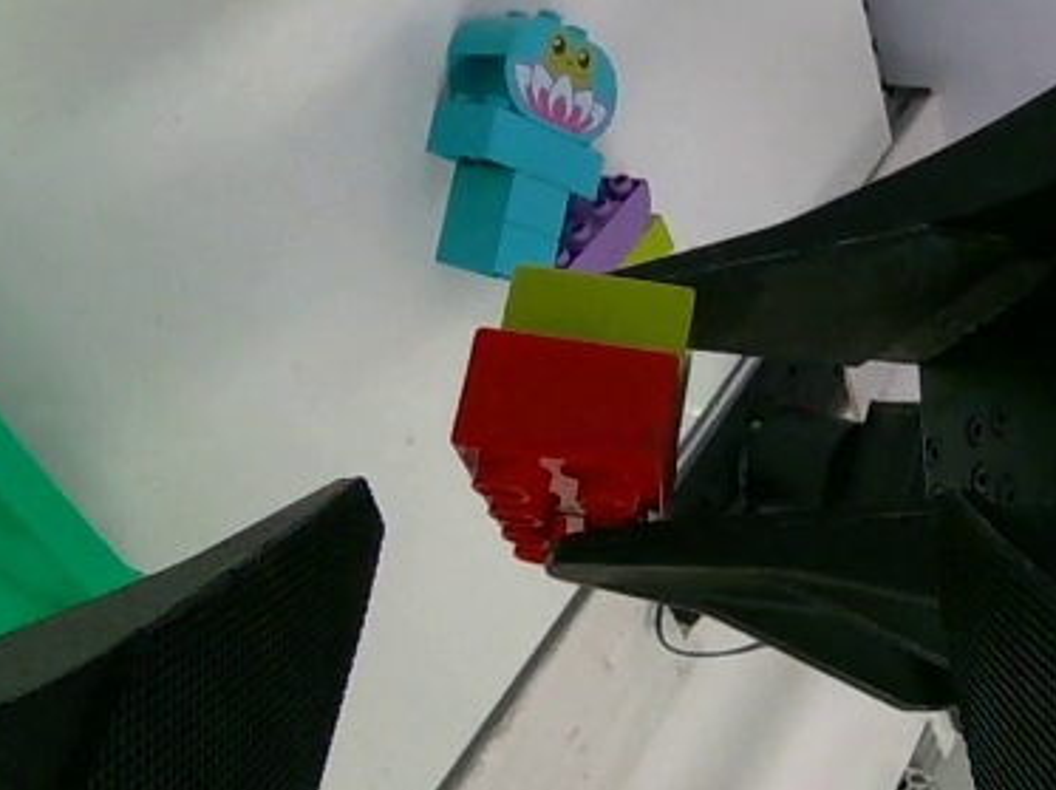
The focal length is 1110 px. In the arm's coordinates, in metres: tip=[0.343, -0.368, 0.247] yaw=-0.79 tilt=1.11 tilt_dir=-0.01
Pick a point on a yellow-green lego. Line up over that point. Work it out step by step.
Yellow-green lego: at (604, 310)
Spot straight below the gripper: (503, 462)
Gap right in the image ~ 0.029 m
Gap up in the image ~ 0.019 m
Image right, in the arm's axes = (cos(yaw), sin(yaw)) = (cos(-0.79), sin(-0.79)) = (0.704, -0.710)
Image up, in the arm's axes = (-sin(yaw), cos(yaw)) = (0.710, 0.704)
Move = gap right * image right + gap up * image up = 0.029 * (0.704, -0.710) + 0.019 * (0.710, 0.704) = (0.034, -0.007) m
New position = tip + move = (0.343, -0.368) + (0.034, -0.007) = (0.377, -0.375) m
Length of the move = sqrt(0.034**2 + (-0.007)**2) = 0.035 m
Lined up before moving (within 0.02 m)? 0.035 >= 0.02, so no
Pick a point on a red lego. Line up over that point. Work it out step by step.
Red lego: at (567, 423)
Spot straight below the gripper: (503, 462)
Gap right in the image ~ 0.007 m
Gap up in the image ~ 0.006 m
Image right, in the arm's axes = (cos(yaw), sin(yaw)) = (cos(-0.79), sin(-0.79)) = (0.704, -0.710)
Image up, in the arm's axes = (-sin(yaw), cos(yaw)) = (0.710, 0.704)
Move = gap right * image right + gap up * image up = 0.007 * (0.704, -0.710) + 0.006 * (0.710, 0.704) = (0.009, -0.001) m
New position = tip + move = (0.343, -0.368) + (0.009, -0.001) = (0.352, -0.369) m
Length of the move = sqrt(0.009**2 + (-0.001)**2) = 0.009 m
Lined up before moving (within 0.02 m)? 0.009 < 0.02, so yes
